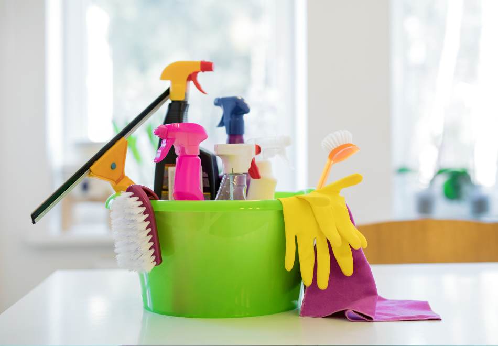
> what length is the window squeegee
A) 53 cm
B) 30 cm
B
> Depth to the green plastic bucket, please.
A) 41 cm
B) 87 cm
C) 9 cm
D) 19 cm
B
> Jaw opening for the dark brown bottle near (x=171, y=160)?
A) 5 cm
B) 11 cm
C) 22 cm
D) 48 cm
B
